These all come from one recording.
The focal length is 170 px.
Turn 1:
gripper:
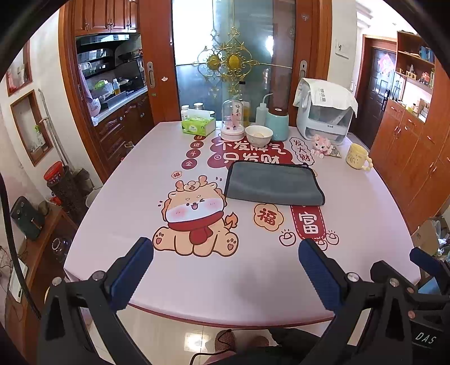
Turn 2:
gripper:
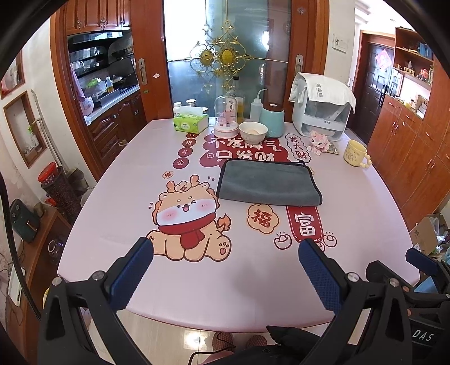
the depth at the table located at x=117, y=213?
43.0 cm

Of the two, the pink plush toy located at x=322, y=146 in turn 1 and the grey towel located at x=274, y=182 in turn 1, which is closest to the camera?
the grey towel

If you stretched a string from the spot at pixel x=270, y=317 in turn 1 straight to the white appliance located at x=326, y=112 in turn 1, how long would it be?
79.8 cm

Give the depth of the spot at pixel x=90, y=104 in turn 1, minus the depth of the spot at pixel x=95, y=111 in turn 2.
-15.2 cm

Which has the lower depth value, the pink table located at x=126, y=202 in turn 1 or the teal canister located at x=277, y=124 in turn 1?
the pink table

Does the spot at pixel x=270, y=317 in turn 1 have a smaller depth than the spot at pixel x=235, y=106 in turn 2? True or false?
true

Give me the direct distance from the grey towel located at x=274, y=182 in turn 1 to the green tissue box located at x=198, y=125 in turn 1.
42.7 cm

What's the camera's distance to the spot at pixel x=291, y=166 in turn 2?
55.2 cm

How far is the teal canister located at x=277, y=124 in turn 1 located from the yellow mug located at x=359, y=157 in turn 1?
38.5 cm

